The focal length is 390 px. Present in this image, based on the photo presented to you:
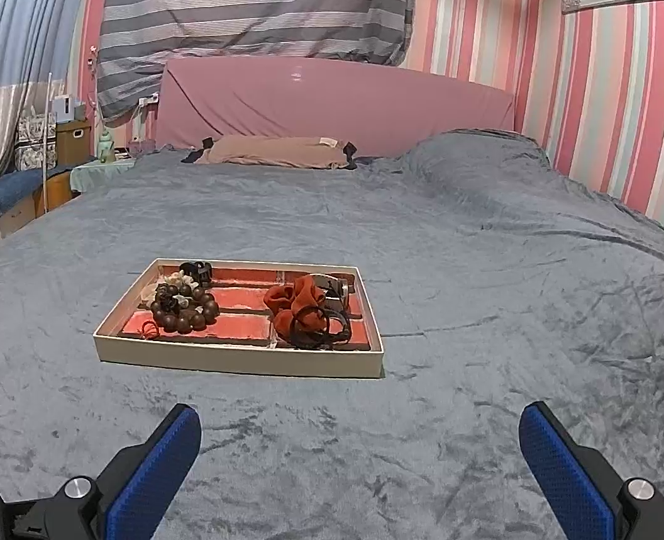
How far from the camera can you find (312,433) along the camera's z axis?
1.082ft

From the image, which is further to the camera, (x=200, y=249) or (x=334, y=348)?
(x=200, y=249)

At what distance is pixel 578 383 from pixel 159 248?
74.2cm

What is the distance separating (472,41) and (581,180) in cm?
109.2

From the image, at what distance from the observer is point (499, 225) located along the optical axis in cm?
91.3

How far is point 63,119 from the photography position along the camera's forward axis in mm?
1747

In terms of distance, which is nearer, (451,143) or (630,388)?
(630,388)

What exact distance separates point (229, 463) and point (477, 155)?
164.1 cm

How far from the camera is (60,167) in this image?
1757 mm

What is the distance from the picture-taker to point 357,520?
0.252 metres

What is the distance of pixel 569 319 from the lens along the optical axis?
51.3cm

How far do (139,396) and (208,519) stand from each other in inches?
6.25

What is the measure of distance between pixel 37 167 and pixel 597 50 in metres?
2.838

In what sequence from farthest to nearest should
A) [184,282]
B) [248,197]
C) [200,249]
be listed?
1. [248,197]
2. [200,249]
3. [184,282]

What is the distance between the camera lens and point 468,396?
39.0 cm

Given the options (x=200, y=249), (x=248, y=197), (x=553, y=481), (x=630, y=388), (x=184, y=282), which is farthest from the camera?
(x=248, y=197)

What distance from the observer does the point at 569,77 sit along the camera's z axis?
1449 mm

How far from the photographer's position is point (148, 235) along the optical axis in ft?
2.552

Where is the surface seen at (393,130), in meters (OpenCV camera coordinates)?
(0.314, -0.738, 1.945)

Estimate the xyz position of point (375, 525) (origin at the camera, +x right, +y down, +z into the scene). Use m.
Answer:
(0.030, 0.193, 0.249)

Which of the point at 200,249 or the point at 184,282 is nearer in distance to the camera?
the point at 184,282

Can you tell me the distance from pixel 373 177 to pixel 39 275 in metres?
1.295

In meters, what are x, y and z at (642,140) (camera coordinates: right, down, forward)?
(1.115, -0.505, 1.026)
